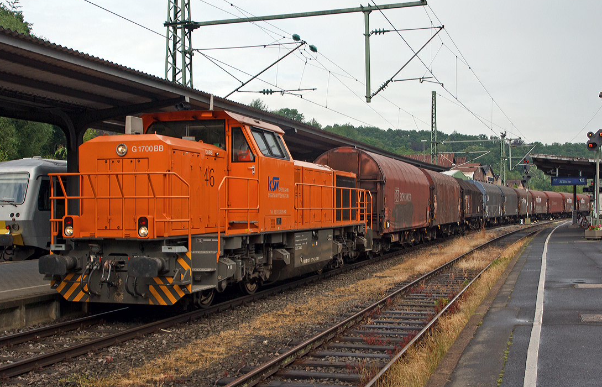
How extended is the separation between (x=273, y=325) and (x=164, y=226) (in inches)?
93.2

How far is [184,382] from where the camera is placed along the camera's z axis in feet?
19.0

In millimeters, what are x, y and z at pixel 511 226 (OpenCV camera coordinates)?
(18844, 2952, 46057)

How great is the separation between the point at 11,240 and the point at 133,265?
8178 millimetres

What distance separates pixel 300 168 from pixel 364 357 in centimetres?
567

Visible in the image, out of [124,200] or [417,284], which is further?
[417,284]

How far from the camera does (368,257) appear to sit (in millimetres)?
18064

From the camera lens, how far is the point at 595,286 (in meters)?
11.2

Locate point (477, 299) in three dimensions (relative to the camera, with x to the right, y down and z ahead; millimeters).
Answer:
(3558, 2140, 10327)

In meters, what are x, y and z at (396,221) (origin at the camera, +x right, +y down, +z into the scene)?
(3.25, 0.97, 17.61)

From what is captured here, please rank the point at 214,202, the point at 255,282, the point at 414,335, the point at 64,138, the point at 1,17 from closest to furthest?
the point at 414,335 → the point at 214,202 → the point at 255,282 → the point at 1,17 → the point at 64,138

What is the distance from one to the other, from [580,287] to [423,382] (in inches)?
288

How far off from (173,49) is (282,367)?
11.2m

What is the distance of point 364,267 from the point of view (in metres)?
15.8

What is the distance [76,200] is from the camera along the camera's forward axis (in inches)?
378

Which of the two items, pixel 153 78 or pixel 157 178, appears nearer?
pixel 157 178

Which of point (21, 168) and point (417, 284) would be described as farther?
point (21, 168)

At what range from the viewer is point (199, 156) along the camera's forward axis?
8.72 meters

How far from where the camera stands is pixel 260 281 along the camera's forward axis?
1110 centimetres

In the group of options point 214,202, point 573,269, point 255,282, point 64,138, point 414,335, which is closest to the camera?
point 414,335

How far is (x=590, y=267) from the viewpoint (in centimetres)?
1430

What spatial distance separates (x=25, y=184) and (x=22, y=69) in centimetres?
605

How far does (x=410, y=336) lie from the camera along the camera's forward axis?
24.9 ft
